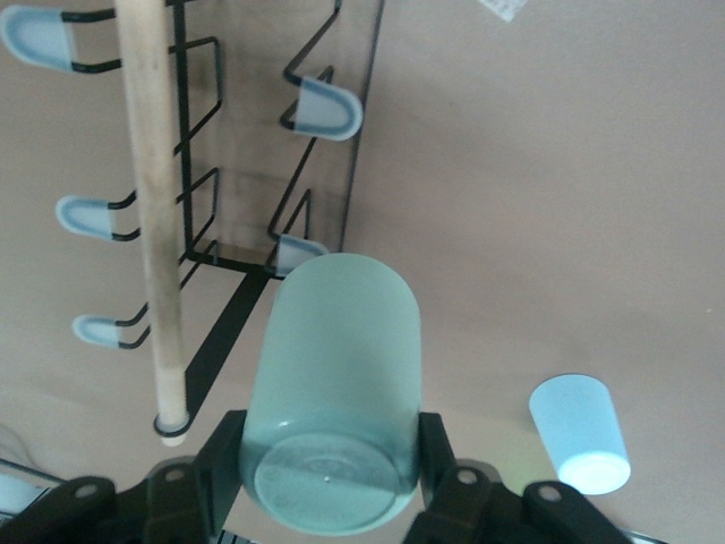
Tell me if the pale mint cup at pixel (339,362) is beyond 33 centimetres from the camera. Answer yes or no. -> no
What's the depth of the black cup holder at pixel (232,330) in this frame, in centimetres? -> 30.6 centimetres
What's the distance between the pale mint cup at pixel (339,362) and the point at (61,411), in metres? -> 0.546 metres
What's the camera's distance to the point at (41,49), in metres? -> 0.161 metres
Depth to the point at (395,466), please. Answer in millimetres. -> 125 millimetres
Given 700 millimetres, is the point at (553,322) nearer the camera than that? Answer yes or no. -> yes
